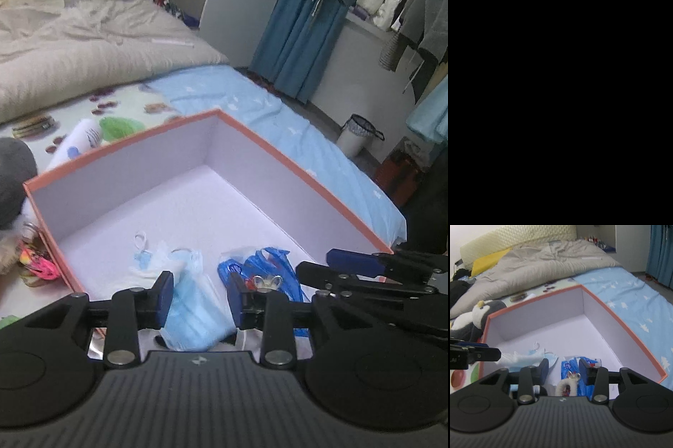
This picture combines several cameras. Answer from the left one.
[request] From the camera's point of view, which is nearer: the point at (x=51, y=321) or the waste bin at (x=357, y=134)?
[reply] the point at (x=51, y=321)
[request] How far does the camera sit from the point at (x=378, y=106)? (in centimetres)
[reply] 170.9 centimetres
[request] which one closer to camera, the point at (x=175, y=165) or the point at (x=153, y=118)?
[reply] the point at (x=175, y=165)
